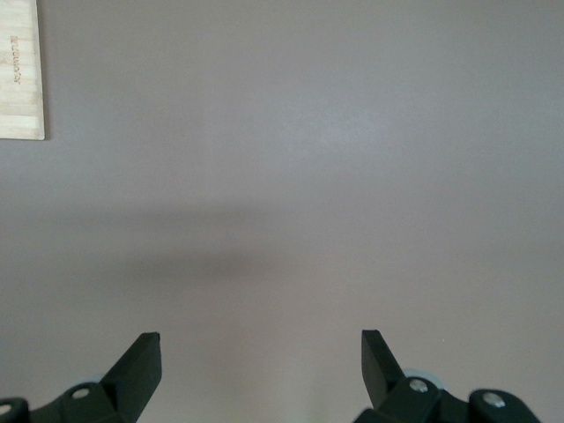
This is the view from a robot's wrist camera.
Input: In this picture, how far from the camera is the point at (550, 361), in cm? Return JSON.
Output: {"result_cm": 63.3}
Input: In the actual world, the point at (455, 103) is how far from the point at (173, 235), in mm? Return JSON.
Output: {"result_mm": 524}
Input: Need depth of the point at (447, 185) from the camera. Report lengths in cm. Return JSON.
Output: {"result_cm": 58.1}
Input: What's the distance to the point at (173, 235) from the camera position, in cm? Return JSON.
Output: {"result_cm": 58.7}
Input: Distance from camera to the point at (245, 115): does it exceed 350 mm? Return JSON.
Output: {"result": true}
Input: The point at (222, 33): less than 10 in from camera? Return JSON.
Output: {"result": false}
